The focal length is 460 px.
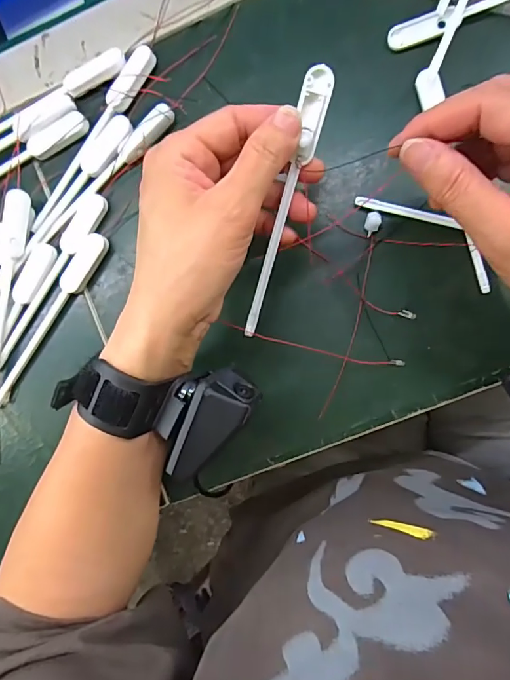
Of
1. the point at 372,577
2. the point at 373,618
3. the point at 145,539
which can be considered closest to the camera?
the point at 373,618

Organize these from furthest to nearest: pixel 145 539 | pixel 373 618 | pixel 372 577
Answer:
pixel 145 539, pixel 372 577, pixel 373 618

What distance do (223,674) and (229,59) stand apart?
14.33 inches

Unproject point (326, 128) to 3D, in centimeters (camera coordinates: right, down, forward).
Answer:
(4.7, -13.9, 30.2)

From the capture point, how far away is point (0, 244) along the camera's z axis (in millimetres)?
310

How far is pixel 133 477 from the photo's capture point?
0.260m

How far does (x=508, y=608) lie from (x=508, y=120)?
0.714ft

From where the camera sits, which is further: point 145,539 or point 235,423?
point 145,539

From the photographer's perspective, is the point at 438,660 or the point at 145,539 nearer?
the point at 438,660

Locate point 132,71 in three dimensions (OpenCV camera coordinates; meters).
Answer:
(-0.082, -0.180, 0.309)

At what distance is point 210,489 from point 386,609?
136 mm

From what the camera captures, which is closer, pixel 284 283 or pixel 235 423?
pixel 235 423

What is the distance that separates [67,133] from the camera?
0.316 meters

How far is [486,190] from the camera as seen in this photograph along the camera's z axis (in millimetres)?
203

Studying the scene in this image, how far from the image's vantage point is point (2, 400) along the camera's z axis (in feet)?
1.082

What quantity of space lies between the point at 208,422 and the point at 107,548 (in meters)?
0.097

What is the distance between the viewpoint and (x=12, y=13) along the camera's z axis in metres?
0.330

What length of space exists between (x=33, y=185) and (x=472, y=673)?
1.224 feet

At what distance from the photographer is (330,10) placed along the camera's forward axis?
0.298 meters

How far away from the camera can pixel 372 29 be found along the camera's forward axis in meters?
0.298

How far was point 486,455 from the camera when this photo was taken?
1.433 ft

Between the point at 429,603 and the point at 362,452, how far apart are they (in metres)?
0.233

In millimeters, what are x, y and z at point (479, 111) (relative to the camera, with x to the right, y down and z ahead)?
(95, -97, 195)
